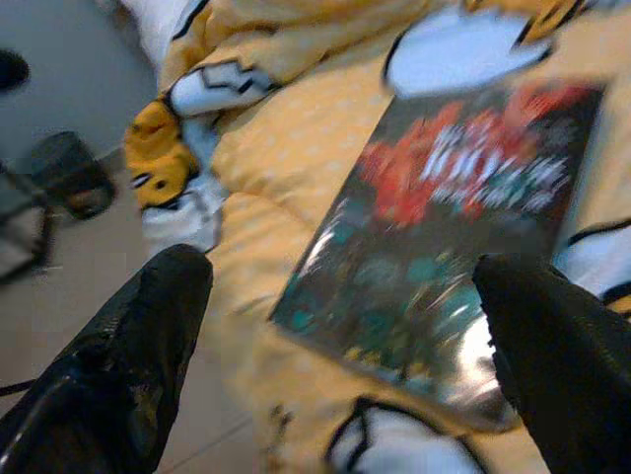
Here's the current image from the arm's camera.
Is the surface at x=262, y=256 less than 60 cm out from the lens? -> yes
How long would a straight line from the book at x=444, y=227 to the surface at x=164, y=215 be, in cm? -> 27.1 cm
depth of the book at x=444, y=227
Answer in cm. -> 21.4 cm
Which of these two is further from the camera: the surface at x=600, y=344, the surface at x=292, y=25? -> the surface at x=292, y=25
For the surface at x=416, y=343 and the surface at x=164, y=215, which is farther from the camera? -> the surface at x=164, y=215
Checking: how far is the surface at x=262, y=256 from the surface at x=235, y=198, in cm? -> 8.0 cm
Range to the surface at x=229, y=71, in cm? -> 37.9 cm
